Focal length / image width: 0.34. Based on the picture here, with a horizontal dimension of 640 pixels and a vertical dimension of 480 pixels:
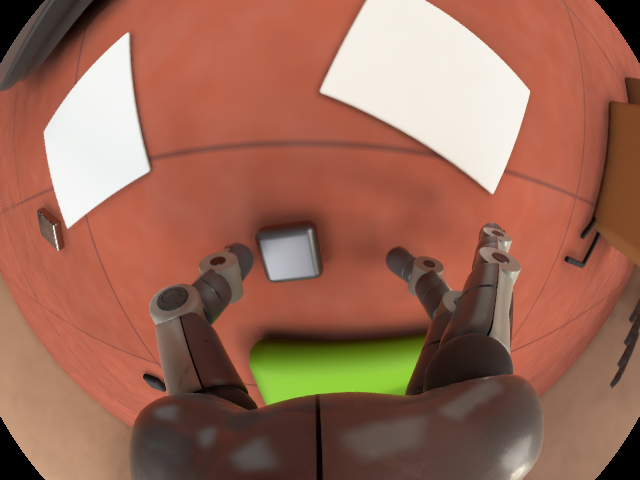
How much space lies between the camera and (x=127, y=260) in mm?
191

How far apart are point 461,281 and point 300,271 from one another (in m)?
0.179

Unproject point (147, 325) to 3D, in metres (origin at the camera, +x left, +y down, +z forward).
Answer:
(0.256, 0.127, 0.239)

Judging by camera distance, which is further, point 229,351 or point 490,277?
point 229,351

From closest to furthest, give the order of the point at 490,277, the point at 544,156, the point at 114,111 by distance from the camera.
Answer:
the point at 490,277, the point at 114,111, the point at 544,156

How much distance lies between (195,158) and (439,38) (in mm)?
223

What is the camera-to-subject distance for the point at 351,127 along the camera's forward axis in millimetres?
145

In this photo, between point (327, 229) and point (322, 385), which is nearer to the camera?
point (327, 229)

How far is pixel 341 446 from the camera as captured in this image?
0.019 m

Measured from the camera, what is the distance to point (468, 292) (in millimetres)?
63

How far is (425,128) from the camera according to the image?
5.48 inches

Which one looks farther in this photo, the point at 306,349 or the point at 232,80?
the point at 306,349

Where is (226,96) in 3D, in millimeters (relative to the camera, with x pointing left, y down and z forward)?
(70, -108, 131)

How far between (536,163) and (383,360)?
0.908ft

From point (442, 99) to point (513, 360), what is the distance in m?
0.592

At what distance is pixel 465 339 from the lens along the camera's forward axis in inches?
1.67

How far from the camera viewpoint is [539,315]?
26.3 cm

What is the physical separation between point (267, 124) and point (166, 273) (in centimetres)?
18.5

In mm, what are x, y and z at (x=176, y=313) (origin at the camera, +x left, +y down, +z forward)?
(64, 33, 80)

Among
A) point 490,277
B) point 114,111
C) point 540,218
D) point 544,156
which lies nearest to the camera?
point 490,277

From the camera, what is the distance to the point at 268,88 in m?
0.131

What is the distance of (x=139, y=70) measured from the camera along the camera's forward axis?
0.353ft

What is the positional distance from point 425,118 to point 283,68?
11.2cm
